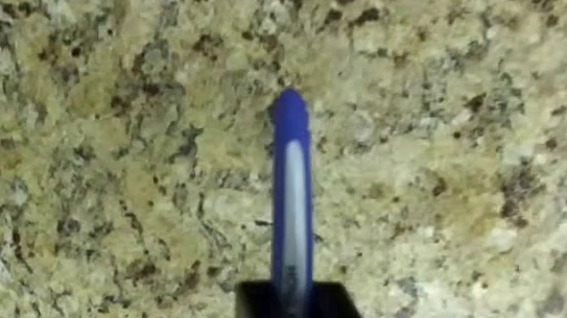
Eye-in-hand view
The surface at <483, 45> sits 339mm from the camera.
The picture puts the surface at <114, 271> at a depth of 338mm.
The surface at <136, 90> is at a depth of 343mm.
From where the picture was taken, the surface at <5, 60> is about 345mm away.
Along the camera's viewing axis, the surface at <548, 254> is 333mm out.
The surface at <209, 240> appears at a camera distance of 338mm.
The surface at <272, 19> lies at roughly 342mm from the camera.
